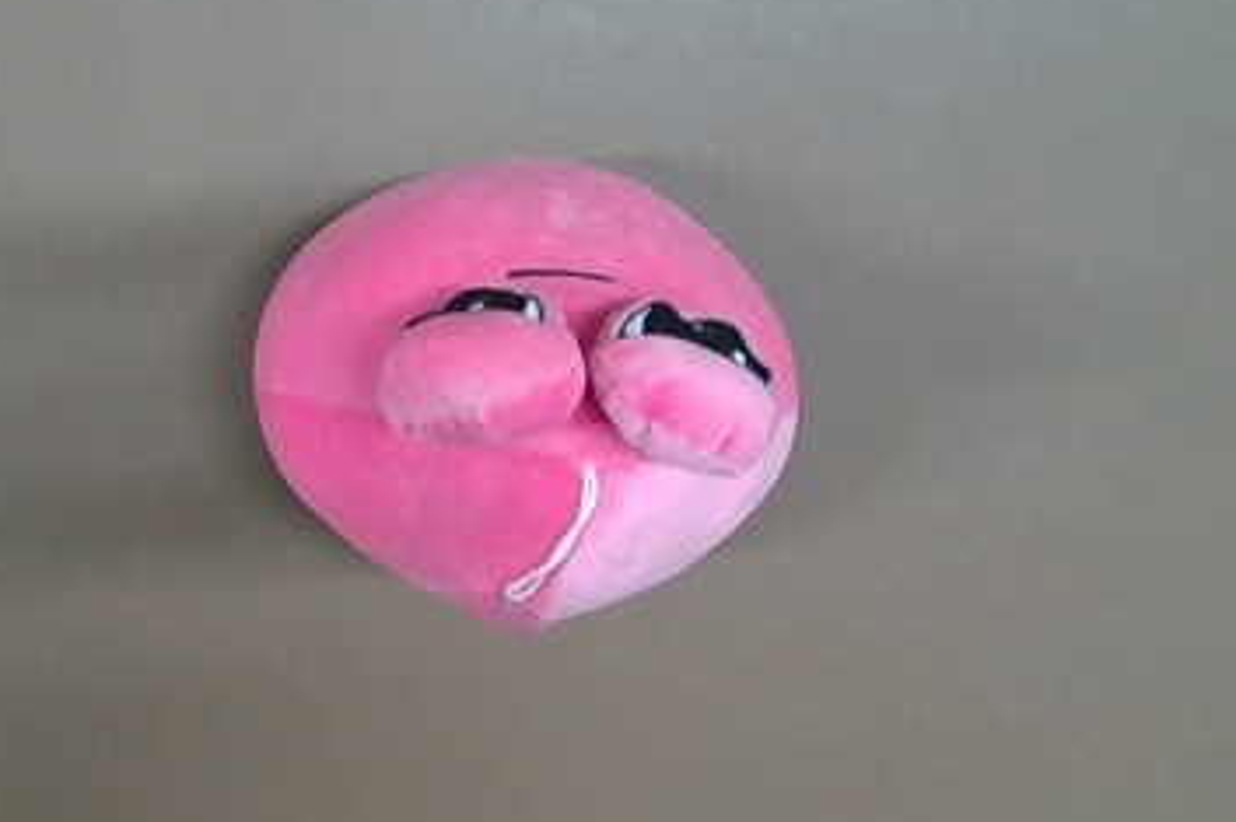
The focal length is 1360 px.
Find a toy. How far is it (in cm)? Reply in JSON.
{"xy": [530, 400], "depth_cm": 35.0}
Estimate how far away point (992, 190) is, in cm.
51.8
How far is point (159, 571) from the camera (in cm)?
56.4
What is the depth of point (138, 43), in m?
0.507
